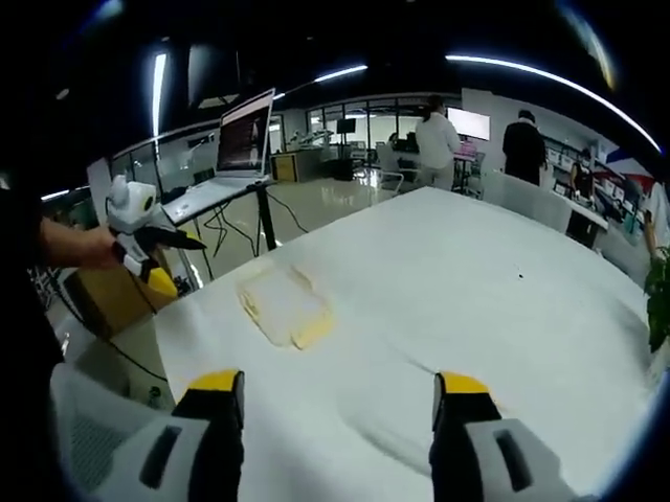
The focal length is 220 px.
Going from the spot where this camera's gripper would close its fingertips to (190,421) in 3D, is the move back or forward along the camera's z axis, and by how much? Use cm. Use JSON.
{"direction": "back", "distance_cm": 7.6}

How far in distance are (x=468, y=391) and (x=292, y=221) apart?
9.271 feet

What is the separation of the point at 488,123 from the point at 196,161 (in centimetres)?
636.7

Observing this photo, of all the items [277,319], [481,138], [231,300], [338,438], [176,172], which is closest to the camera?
[338,438]

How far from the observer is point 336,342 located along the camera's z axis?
0.278 m

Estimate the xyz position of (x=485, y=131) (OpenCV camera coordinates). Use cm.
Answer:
(190.5, -175.5, 191.8)

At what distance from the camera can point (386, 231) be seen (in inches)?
21.89

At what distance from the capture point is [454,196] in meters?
0.889

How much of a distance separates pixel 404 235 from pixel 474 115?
2762 millimetres

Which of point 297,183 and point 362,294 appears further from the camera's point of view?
point 297,183

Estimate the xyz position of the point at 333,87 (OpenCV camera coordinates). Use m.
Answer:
(-0.066, -5.004, 4.561)

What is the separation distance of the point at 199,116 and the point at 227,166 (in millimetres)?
5927

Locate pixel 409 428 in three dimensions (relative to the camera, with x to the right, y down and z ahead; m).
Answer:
(0.076, 0.163, 0.173)

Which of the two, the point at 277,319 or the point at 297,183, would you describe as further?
the point at 297,183

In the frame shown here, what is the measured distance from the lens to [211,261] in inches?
78.73

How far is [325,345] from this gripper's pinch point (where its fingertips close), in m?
0.157

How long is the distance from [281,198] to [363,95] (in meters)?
3.749

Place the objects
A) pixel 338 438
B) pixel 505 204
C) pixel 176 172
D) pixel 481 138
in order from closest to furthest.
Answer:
pixel 338 438 < pixel 505 204 < pixel 481 138 < pixel 176 172

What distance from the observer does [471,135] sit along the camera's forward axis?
79.23 inches

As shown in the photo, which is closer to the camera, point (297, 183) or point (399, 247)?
point (399, 247)

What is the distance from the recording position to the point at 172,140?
149.32 inches

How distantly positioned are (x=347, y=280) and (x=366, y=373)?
7.24 inches

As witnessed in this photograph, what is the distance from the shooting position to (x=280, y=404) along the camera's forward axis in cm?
20.6

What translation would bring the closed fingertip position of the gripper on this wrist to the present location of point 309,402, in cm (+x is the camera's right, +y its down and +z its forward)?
(-4.0, 9.1, 8.1)

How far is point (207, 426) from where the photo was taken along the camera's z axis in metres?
0.053

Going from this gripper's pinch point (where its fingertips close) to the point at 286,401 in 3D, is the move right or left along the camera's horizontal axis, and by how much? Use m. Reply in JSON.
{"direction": "left", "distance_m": 0.066}

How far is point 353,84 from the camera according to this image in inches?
166.97
